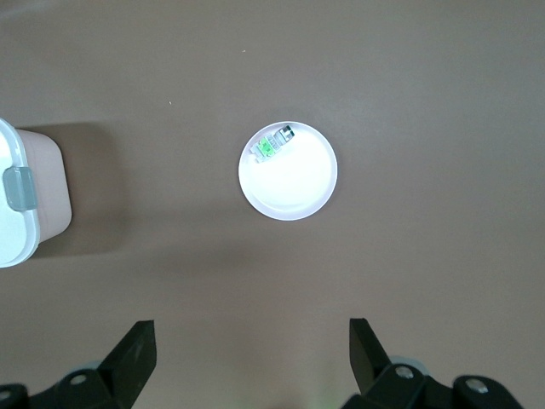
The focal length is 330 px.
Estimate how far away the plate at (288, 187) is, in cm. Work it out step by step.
True span: about 18.5 cm
Edge pixels: (238, 171), (336, 171)
Span in the image = 336 - 238 = 98 px
Distance = focal length * true span / span in the image = 330 * 18.5 / 98 = 62.3 cm
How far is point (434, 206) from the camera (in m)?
0.641
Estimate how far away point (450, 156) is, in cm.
62.7
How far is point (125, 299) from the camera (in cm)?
67.7
